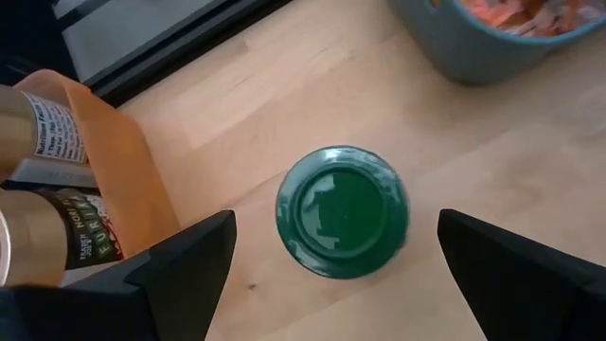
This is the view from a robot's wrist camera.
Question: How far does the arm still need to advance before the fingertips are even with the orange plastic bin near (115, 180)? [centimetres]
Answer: 7.1

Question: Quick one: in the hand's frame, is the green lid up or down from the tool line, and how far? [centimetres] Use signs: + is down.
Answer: -0.9

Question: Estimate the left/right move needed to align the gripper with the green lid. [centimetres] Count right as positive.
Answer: +0.2

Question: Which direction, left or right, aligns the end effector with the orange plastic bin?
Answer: left

